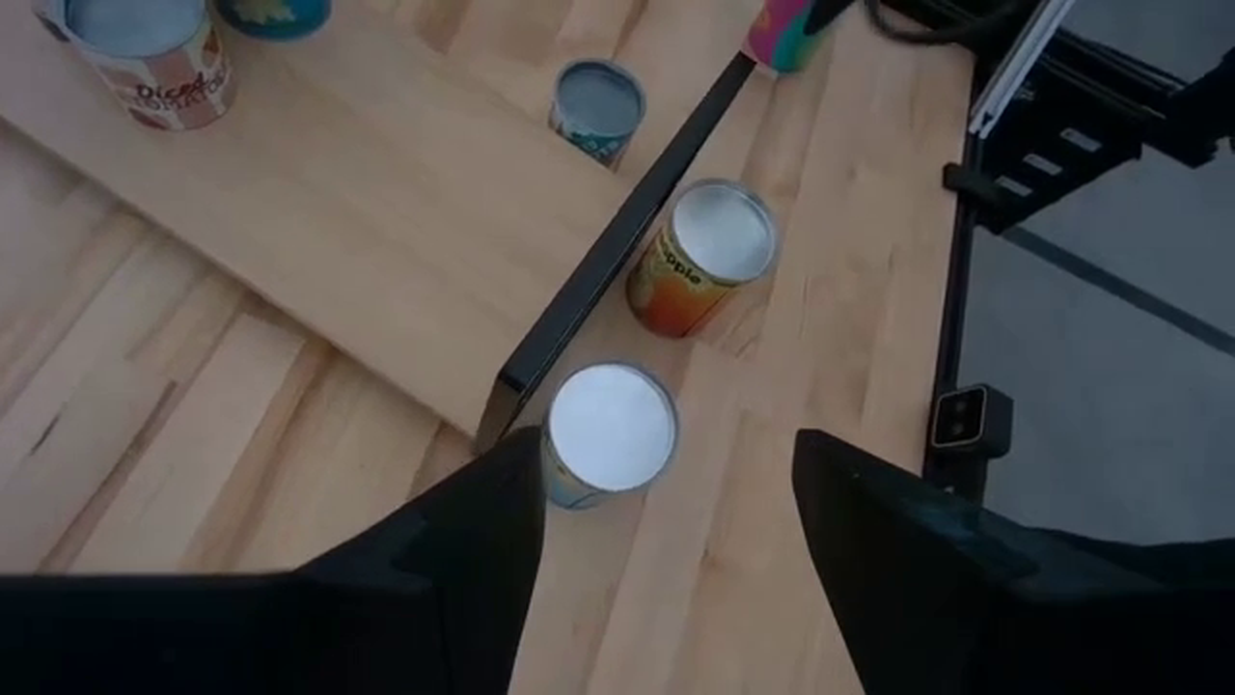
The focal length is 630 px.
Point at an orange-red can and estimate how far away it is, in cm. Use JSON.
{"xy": [709, 253], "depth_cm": 36.1}
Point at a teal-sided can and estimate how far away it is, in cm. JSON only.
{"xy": [599, 107], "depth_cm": 43.0}
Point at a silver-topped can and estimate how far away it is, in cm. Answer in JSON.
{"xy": [610, 421], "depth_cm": 31.5}
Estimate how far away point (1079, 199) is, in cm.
195.1
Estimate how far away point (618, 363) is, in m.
0.325
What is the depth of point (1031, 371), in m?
1.669
